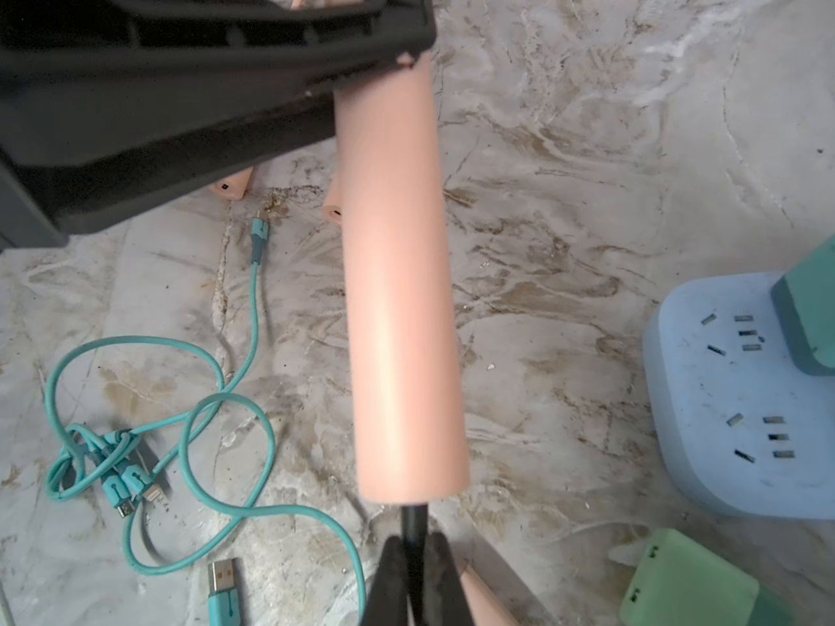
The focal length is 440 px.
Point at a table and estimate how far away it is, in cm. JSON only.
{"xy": [612, 94], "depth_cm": 29.0}
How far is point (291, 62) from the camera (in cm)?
7.5
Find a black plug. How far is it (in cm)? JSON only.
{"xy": [411, 521], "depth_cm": 9.2}
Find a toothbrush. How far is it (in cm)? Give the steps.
Pixel: (395, 301)
Edge pixels: (346, 285), (450, 276)
Size in pixels = sqrt((450 - 346)^2 + (285 - 276)^2) = 104 px
Physical size ≈ 2.4 cm
Depth = focal length * physical size / size in pixels = 440 * 2.4 / 104 = 10.2 cm
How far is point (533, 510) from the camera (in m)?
0.205
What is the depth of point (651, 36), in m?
0.304
